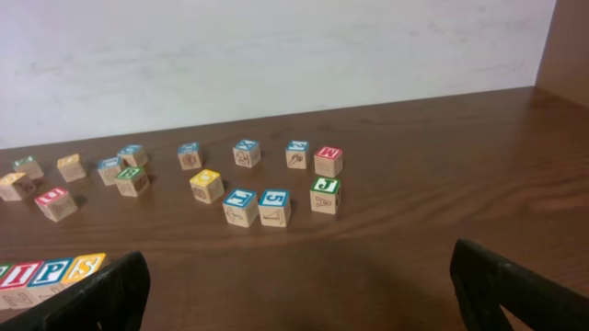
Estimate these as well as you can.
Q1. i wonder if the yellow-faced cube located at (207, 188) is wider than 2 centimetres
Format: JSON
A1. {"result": true}

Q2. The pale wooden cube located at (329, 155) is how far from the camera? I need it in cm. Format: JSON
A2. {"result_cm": 40.6}

